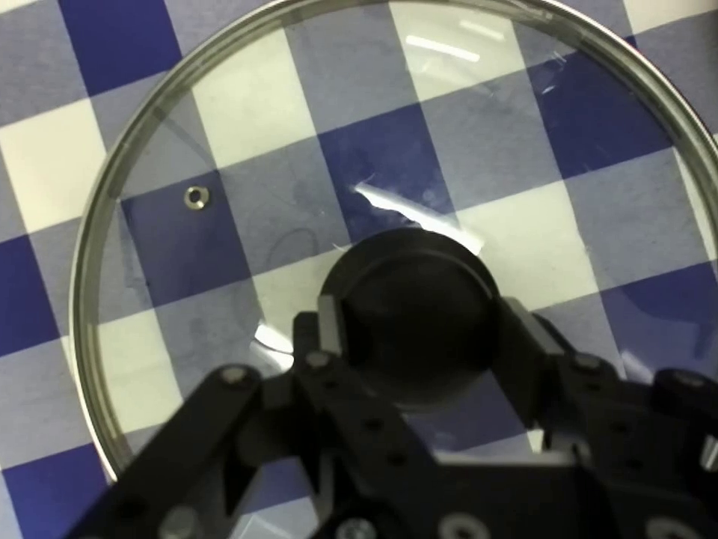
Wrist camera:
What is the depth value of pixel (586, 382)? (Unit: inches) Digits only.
4.9
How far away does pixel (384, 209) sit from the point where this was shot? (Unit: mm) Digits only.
208
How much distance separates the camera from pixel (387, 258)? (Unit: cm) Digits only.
16.0
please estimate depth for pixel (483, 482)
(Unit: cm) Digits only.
9.3
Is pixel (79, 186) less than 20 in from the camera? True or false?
True
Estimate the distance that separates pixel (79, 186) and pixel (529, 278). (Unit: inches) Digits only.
6.9
